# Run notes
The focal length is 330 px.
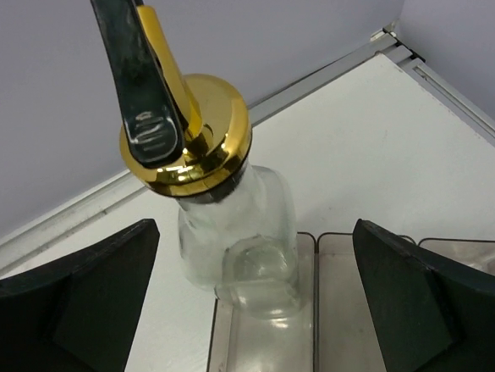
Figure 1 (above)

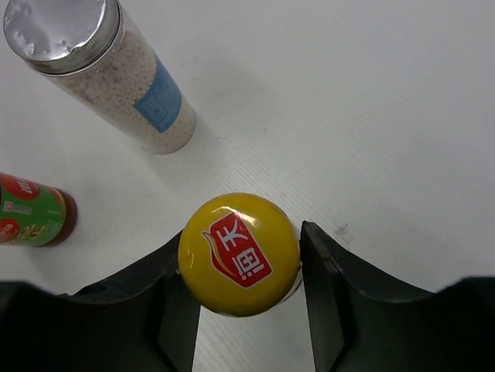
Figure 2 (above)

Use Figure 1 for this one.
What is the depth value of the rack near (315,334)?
Looks like 290 mm.

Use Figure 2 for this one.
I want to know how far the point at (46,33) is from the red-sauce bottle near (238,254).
About 149 mm.

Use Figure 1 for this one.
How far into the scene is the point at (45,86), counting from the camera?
I'd estimate 265 mm.

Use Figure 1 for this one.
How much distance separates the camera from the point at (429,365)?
Looks like 83 mm.

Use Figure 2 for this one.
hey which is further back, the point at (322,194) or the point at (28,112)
It's the point at (28,112).

